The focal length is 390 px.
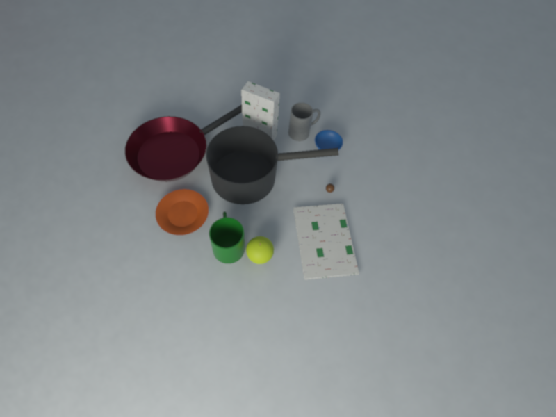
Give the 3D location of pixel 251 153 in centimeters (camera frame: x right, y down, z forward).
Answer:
(-8.1, -17.0, 123.3)

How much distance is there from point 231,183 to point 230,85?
19.23 inches

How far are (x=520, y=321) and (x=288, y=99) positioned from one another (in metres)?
0.953

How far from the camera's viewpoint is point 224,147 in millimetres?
1190

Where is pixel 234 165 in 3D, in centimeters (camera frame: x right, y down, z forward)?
(-13.3, -13.3, 120.9)

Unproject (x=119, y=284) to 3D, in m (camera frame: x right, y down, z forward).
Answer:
(-0.406, 0.196, 1.015)

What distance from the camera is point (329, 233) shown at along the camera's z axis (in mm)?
1105

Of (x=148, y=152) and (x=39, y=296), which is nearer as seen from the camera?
(x=39, y=296)

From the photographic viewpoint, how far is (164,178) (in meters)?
1.172

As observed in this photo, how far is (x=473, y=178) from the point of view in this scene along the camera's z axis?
123.7 centimetres

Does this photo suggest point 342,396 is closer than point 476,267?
Yes

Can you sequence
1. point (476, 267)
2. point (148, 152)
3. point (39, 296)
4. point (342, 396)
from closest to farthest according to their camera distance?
1. point (342, 396)
2. point (39, 296)
3. point (476, 267)
4. point (148, 152)

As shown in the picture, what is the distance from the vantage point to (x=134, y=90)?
134.2cm

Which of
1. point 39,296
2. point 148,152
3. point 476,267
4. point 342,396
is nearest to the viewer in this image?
point 342,396

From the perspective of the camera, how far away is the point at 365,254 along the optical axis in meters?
1.092

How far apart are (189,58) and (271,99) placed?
511 mm

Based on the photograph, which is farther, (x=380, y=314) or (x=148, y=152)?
(x=148, y=152)

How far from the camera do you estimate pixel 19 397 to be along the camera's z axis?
0.879 m

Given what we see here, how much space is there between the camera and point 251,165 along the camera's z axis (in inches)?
47.69

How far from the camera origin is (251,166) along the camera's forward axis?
3.970ft

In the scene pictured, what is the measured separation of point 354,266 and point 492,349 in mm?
391

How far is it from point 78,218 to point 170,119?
401 millimetres

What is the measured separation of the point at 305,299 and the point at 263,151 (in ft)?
1.519
